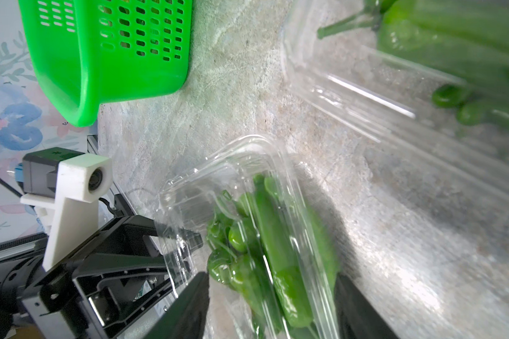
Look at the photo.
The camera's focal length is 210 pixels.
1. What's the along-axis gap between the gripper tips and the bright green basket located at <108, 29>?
11.0 cm
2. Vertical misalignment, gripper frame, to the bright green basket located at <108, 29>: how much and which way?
Up by 10.2 cm
